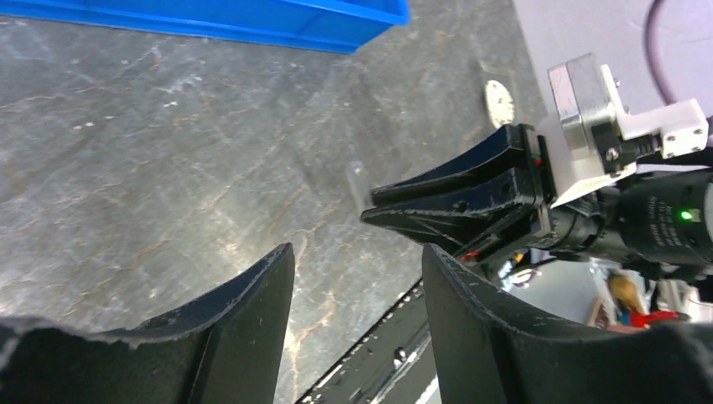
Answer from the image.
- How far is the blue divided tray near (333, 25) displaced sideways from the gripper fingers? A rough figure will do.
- Left by 23 millimeters
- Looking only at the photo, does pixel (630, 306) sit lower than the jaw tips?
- Yes
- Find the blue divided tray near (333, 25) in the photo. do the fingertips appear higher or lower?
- Lower
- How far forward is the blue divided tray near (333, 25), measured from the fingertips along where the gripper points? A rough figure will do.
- 260 millimeters
